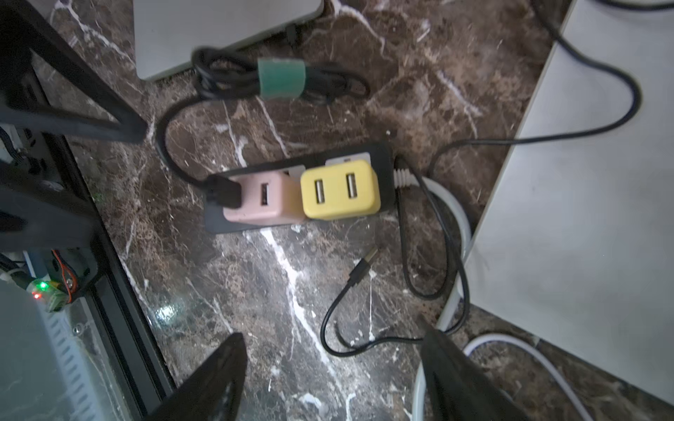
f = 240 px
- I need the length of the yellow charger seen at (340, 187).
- I make the yellow charger seen at (340, 187) about 4.2 cm.
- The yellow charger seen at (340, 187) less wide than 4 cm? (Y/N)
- Y
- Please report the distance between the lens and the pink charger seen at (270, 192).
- Close to 13.4 cm.
